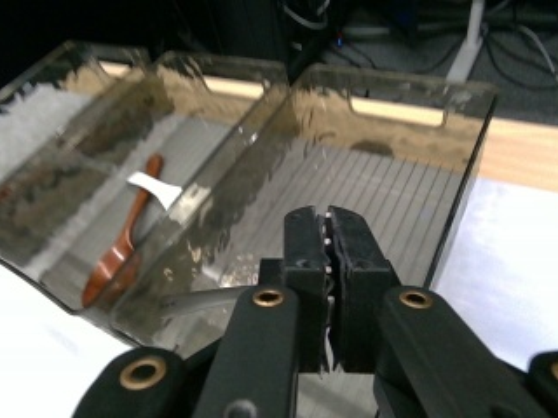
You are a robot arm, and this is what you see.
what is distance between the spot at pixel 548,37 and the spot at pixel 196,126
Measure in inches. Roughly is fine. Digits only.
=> 58
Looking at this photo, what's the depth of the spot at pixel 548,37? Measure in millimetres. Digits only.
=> 1321
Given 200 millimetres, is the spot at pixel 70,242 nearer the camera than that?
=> nope
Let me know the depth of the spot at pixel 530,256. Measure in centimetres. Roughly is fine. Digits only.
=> 25
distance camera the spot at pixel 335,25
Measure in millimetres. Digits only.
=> 1556
